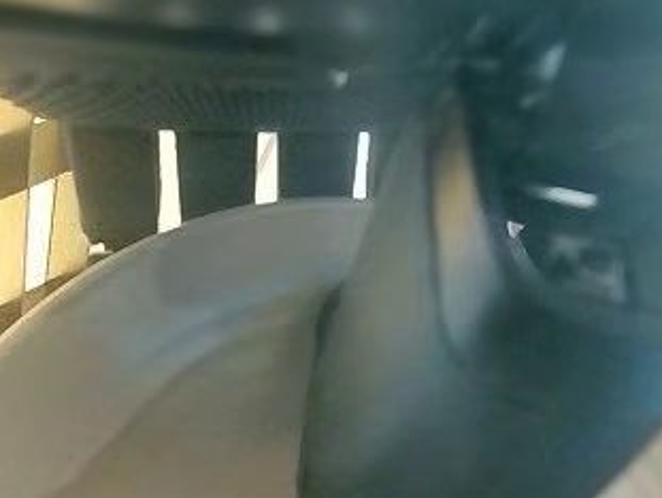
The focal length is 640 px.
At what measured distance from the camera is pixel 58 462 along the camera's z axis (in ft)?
0.30

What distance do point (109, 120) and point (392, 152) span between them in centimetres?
3.6

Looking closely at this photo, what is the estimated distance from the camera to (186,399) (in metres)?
0.10

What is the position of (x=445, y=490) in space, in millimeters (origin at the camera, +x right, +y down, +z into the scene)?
(13, 27, 71)

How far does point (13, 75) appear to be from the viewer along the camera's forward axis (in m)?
0.07

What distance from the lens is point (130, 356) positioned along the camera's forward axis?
95 millimetres

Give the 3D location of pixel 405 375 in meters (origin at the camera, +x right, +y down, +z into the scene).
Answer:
(0.007, 0.013, 0.066)

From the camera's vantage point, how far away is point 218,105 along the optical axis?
0.242ft

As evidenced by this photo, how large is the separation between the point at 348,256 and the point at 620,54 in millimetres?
54

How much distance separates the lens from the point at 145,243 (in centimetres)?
9.4

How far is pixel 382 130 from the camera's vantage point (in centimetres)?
7.1

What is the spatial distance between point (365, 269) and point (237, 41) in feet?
0.09

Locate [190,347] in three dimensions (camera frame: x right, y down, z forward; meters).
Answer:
(-0.022, 0.016, 0.099)

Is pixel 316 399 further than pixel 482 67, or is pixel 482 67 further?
pixel 316 399

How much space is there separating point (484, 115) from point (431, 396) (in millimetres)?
27

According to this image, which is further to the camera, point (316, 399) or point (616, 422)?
point (316, 399)

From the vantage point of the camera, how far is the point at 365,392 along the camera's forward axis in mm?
73

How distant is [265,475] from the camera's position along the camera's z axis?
105 mm

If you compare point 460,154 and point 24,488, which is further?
point 24,488

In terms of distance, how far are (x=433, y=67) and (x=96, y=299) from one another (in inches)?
2.22

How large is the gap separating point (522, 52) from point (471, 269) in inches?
0.81
